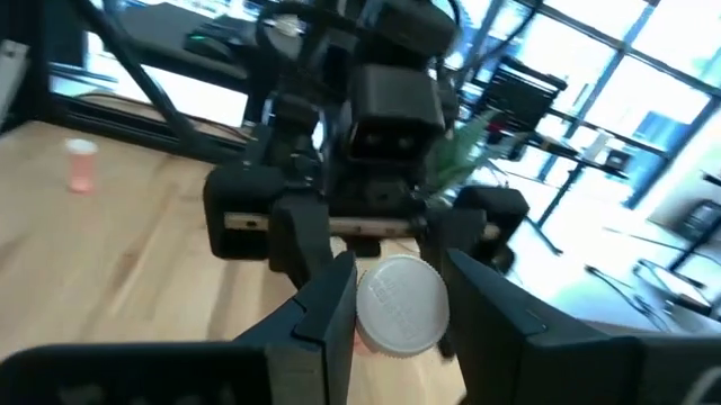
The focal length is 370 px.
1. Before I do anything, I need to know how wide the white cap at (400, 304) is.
2.4 centimetres
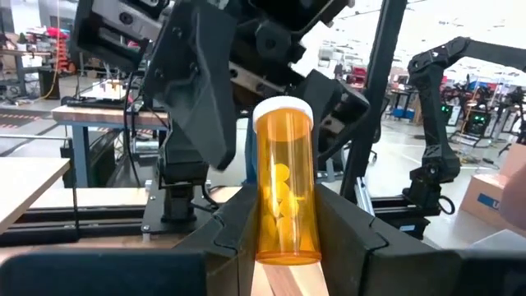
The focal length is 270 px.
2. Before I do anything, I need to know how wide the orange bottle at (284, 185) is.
2.1 centimetres
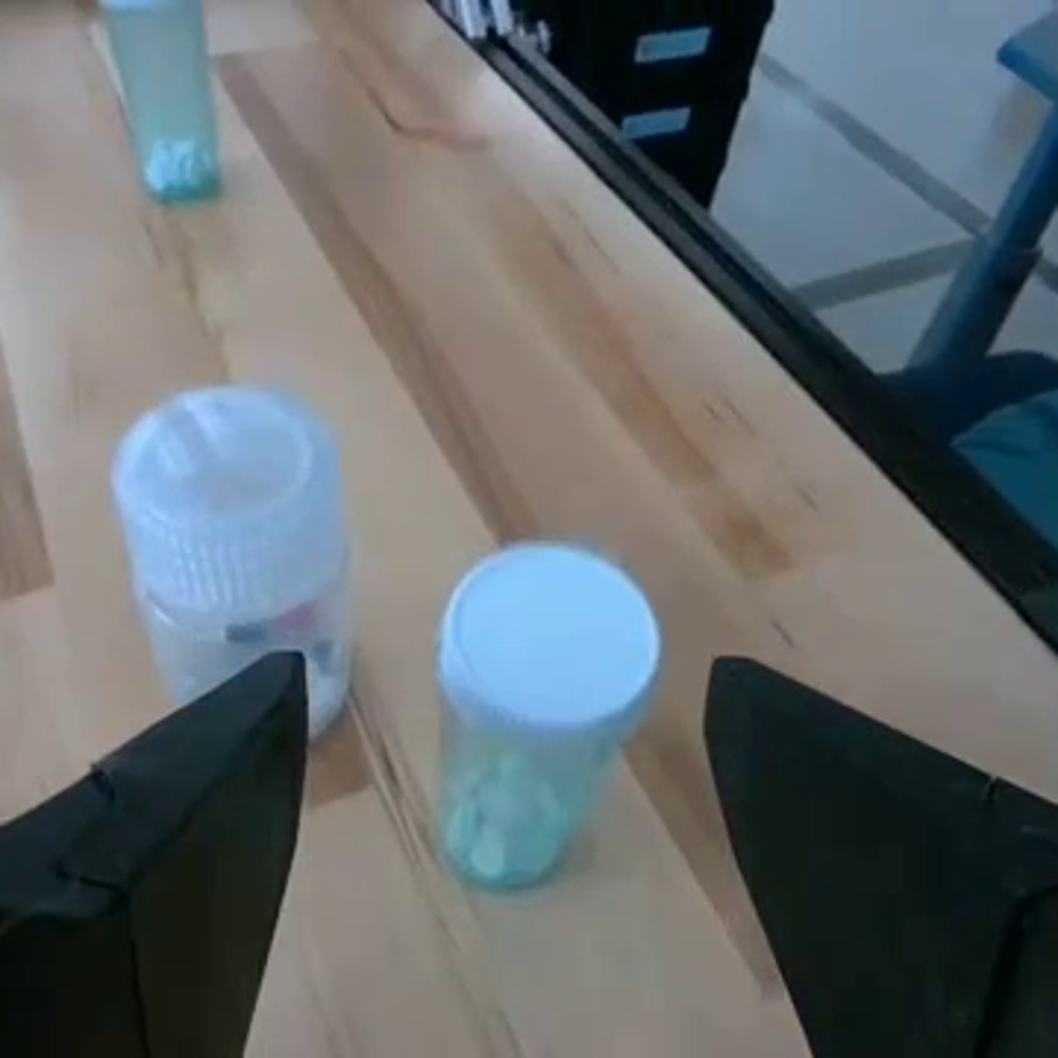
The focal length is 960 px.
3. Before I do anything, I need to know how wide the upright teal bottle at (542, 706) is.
2.5 centimetres
